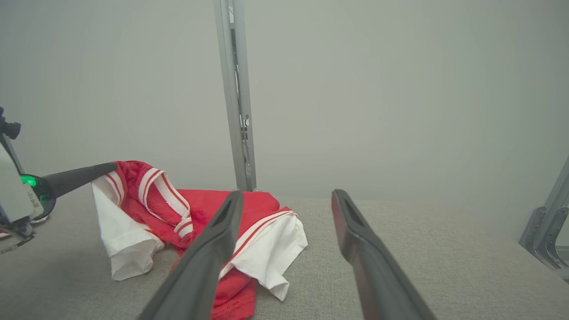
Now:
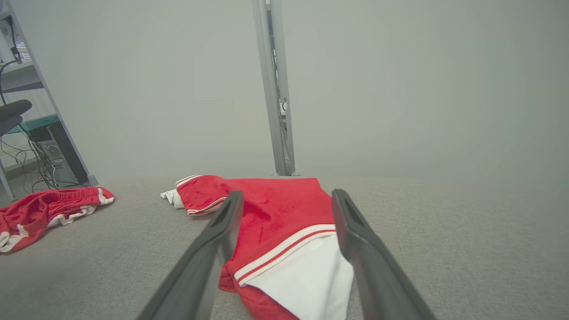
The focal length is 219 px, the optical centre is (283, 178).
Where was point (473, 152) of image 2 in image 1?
[419, 173]
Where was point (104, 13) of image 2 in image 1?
[56, 12]
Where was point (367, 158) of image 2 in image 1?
[325, 175]
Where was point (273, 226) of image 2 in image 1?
hidden
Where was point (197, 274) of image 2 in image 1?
on the gripper
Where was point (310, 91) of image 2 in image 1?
[272, 109]
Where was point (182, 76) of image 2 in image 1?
[139, 84]
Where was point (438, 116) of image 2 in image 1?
[388, 139]
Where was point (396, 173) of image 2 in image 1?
[352, 190]
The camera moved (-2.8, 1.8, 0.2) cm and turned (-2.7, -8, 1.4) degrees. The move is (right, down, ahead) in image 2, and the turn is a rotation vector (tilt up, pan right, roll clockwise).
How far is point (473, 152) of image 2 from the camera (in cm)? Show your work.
In image 1: (419, 173)
Lens distortion: small
With the camera's turn undone = (419, 173) rotated by (2.7, 8, -1.4) degrees = (466, 157)
Parallax in x = 466 - 473 = -7 px, too small to triangulate
Depth ≈ 60.1 cm
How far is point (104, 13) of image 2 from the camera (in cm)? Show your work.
In image 1: (56, 12)
Lens distortion: too large to triangulate
Depth ≈ 68.5 cm
